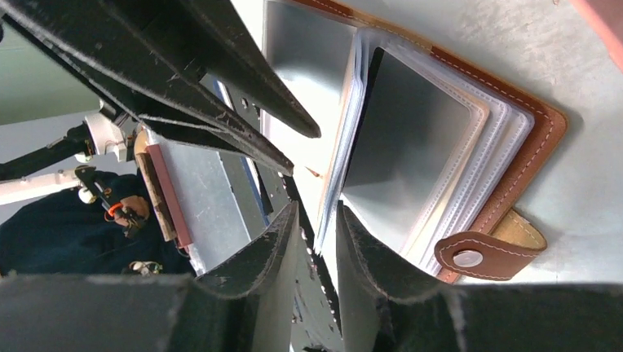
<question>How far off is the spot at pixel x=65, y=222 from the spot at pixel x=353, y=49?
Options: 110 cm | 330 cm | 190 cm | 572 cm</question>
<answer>110 cm</answer>
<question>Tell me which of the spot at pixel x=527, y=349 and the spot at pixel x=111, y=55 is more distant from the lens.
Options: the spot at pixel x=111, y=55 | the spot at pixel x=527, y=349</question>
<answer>the spot at pixel x=111, y=55</answer>
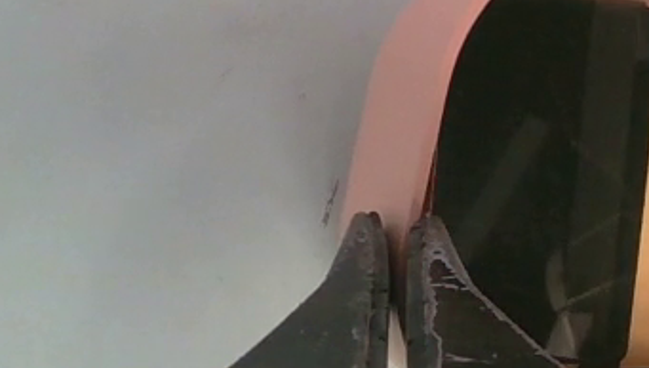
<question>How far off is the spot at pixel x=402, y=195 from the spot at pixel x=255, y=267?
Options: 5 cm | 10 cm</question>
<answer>5 cm</answer>
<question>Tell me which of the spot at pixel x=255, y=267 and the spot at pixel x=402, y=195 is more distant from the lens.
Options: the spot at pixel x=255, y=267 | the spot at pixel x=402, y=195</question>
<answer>the spot at pixel x=255, y=267</answer>
